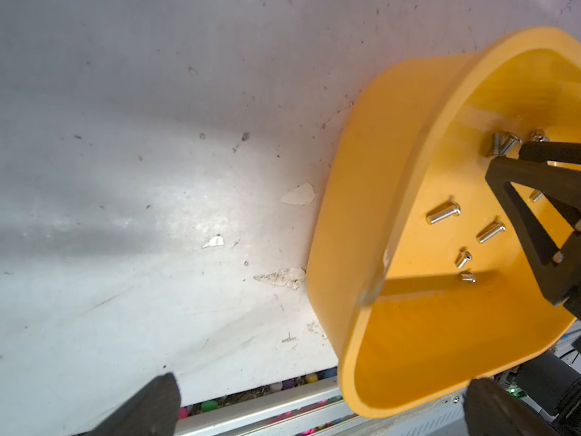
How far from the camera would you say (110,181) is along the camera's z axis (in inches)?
4.67

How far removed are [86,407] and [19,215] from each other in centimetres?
9.3

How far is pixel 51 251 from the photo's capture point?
121mm

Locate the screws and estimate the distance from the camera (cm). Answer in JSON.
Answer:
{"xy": [443, 212], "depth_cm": 19.3}

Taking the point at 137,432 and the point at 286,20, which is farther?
the point at 286,20

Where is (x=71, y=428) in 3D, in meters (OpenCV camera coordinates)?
(-0.102, 0.093, 0.154)

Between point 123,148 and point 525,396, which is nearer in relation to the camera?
point 123,148

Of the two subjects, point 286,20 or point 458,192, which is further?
point 458,192

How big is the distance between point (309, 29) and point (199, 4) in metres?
0.041

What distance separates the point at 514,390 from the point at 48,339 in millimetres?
518

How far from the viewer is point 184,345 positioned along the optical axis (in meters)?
0.159

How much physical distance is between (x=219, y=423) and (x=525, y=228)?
0.221m

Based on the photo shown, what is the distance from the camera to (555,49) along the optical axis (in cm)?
9.1

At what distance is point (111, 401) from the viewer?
156 mm

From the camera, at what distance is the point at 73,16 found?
9.8cm

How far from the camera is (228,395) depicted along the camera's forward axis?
190mm

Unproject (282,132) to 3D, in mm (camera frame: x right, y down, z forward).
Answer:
(-3, -35, 134)

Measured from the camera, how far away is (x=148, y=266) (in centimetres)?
13.7
